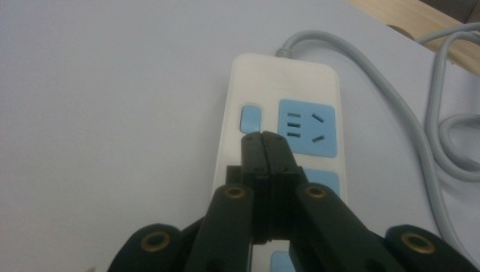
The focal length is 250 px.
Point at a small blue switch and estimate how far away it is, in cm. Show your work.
Pixel: (250, 121)
Edges: (241, 119), (260, 119)
Span in the image = 260 - 241 = 19 px
Physical span ≈ 1.1 cm
Distance = focal length · physical span / span in the image = 250 · 1.1 / 19 = 14.5 cm
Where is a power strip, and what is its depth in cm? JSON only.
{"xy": [284, 93], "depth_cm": 15.4}
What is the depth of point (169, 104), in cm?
17.7
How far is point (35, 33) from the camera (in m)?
0.19
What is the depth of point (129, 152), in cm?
16.0
